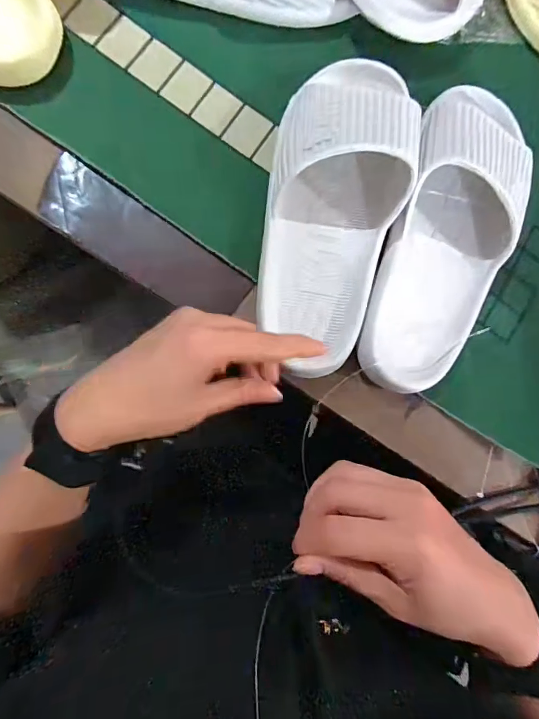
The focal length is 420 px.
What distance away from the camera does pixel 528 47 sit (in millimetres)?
412

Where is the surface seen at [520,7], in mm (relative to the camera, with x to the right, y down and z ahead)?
(233, -327, 397)

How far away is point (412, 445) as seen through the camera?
1.190ft

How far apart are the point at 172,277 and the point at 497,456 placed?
0.320 metres

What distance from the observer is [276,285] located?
1.085 feet

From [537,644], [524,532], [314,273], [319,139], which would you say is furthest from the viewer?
[524,532]

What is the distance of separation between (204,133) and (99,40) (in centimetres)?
11.1

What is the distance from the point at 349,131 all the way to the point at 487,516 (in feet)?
1.093

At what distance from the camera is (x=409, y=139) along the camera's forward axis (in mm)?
309

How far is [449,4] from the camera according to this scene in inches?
14.42

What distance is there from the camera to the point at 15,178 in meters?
0.323

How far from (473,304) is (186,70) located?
1.014ft

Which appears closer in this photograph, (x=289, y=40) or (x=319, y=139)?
(x=319, y=139)

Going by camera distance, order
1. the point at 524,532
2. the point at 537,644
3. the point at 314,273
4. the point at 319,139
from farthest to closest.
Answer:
1. the point at 524,532
2. the point at 314,273
3. the point at 319,139
4. the point at 537,644

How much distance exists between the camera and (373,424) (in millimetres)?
358

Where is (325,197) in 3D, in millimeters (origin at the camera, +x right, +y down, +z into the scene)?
(46, -132, 345)

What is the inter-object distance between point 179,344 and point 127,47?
0.275 m

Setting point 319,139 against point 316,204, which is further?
point 316,204

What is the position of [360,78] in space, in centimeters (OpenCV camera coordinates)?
(7.1, -22.2, 33.5)

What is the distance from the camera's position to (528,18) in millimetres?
397

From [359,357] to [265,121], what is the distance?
0.217m

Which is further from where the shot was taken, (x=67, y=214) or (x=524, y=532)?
(x=524, y=532)

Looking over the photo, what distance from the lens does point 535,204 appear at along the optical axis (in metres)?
0.403
